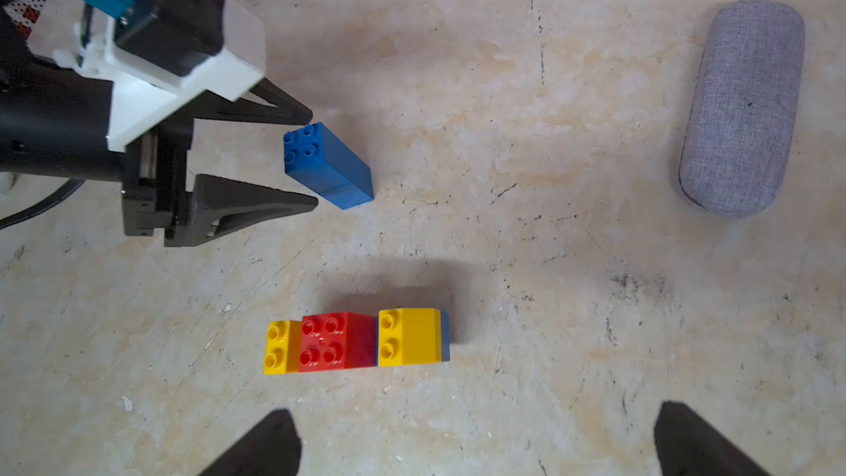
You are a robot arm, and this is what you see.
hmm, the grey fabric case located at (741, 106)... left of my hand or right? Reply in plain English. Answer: The grey fabric case? right.
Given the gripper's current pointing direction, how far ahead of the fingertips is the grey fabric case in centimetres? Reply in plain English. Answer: Approx. 20.2 centimetres.
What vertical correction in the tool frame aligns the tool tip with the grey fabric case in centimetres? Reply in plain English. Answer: 4.0 centimetres up.
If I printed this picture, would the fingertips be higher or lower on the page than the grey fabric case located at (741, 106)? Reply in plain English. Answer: The fingertips are lower in the picture.
